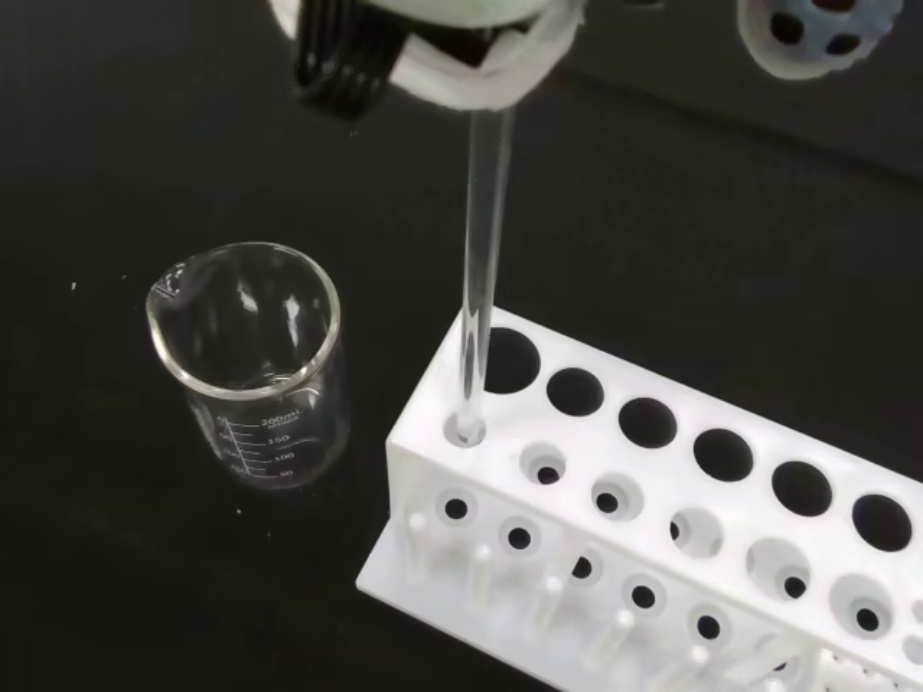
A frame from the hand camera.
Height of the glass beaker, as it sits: 9.7 centimetres
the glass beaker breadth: 6.4 centimetres
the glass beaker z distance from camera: 37.1 centimetres
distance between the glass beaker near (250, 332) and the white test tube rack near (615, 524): 17.2 centimetres
